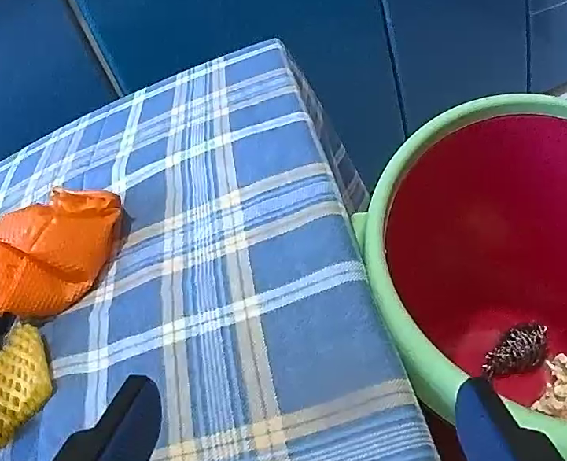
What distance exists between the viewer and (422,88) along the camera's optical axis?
3.004ft

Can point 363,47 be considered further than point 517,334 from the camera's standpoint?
Yes

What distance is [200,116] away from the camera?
15.29 inches

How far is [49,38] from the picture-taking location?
58.9 cm

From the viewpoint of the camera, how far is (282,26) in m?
0.729

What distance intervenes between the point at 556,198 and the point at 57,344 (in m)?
0.360

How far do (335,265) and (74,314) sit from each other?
0.521ft

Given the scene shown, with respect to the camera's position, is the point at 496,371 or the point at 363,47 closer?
the point at 496,371

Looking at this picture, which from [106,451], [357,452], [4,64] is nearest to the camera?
[106,451]

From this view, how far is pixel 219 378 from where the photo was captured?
0.209m

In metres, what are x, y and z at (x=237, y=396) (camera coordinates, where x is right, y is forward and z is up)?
(-0.021, 0.199, -0.071)

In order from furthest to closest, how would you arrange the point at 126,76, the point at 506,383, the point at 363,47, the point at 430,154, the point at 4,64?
the point at 363,47 → the point at 126,76 → the point at 4,64 → the point at 506,383 → the point at 430,154

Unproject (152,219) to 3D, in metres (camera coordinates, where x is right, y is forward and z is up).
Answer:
(-0.086, 0.309, 0.008)

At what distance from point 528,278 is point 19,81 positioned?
68.9cm

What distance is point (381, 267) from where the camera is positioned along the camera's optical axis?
0.227 metres

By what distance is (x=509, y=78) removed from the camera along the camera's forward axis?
997 millimetres

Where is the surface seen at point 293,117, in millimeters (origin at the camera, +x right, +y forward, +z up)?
(7, 342, 81)

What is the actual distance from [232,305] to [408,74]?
779mm

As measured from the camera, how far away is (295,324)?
217mm

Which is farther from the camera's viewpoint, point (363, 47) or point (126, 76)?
point (363, 47)

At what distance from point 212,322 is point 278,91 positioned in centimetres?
21.5

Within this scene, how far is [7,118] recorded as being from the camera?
24.55 inches

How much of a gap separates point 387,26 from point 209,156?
0.613 meters
